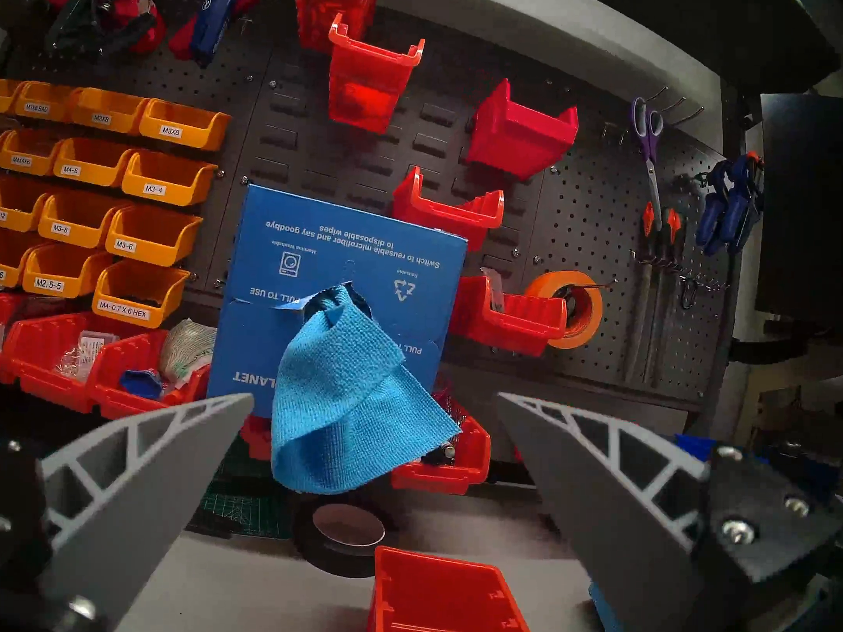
the towel at (345, 388) physical width ... 8 cm
farther from lens, the blue carton at (299, 246) or the towel at (345, 388) ... The blue carton
Euclidean the towel at (345, 388)–the blue carton at (299, 246) ... 13 cm
